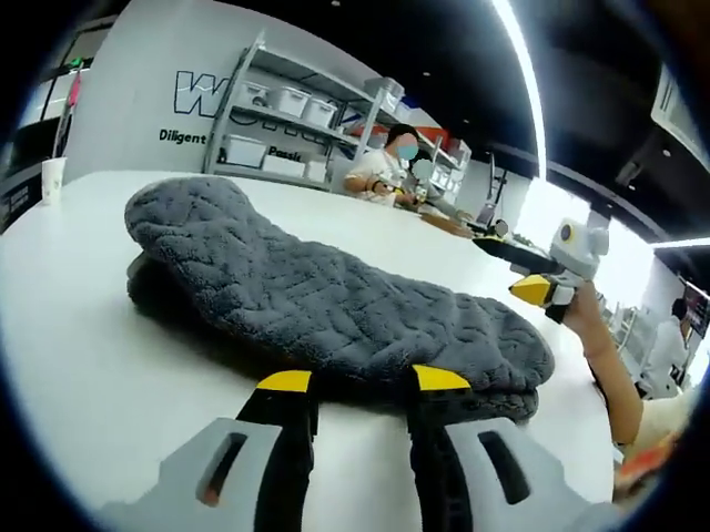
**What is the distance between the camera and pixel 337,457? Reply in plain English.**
The distance between the lens and pixel 337,457 is 0.08 m.

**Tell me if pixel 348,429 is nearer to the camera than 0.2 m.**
Yes

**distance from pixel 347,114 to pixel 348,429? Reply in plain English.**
The estimated distance from pixel 348,429 to pixel 347,114 is 3.33 m.

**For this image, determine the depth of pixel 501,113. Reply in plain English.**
From the viewpoint of this photo, pixel 501,113 is 2.68 m away.

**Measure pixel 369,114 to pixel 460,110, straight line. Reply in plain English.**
The distance separating pixel 369,114 and pixel 460,110 is roughly 2.19 m.

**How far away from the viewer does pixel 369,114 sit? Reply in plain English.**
Seen from the camera, pixel 369,114 lies at a depth of 2.21 m.

